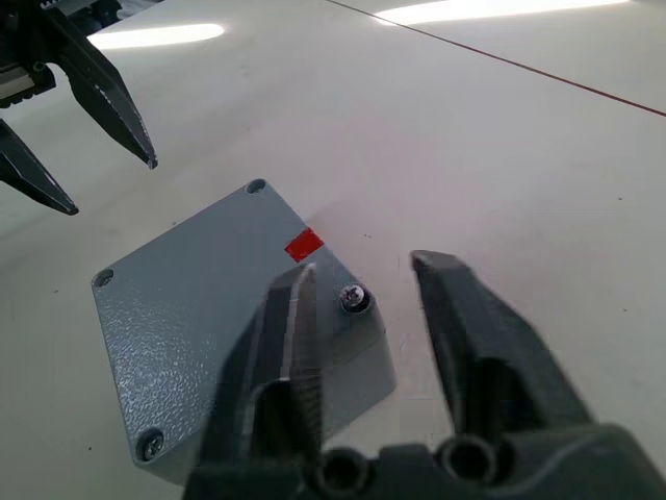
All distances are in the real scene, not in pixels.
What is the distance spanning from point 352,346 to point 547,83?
0.721 ft

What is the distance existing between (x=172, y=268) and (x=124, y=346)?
2.9 cm

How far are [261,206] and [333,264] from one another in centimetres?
4.3

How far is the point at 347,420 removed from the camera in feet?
0.44

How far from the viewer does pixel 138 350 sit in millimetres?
120

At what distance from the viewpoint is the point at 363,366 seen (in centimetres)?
11.9

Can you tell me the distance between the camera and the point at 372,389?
0.429ft

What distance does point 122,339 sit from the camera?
12.4 centimetres

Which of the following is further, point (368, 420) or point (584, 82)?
point (584, 82)

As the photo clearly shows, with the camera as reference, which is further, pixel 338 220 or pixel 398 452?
pixel 338 220

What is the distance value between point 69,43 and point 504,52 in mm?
254

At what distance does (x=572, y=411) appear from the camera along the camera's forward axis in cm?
6.0

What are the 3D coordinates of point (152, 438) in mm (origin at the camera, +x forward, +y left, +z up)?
(103, 47, -49)

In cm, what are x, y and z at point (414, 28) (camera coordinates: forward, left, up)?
(32.6, -6.6, 18.0)

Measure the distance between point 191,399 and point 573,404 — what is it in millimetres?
90

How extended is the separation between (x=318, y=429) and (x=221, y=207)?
0.312 feet

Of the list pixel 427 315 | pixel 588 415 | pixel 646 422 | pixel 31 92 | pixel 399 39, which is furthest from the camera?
pixel 399 39

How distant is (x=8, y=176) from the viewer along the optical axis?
5.42 inches

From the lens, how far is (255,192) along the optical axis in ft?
0.48

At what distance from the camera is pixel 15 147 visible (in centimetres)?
13.8

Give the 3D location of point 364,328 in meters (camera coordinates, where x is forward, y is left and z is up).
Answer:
(0.106, -0.008, -0.021)

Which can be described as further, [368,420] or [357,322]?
[368,420]

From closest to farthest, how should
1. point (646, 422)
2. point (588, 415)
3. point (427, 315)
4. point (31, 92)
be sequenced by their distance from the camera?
point (588, 415), point (427, 315), point (646, 422), point (31, 92)
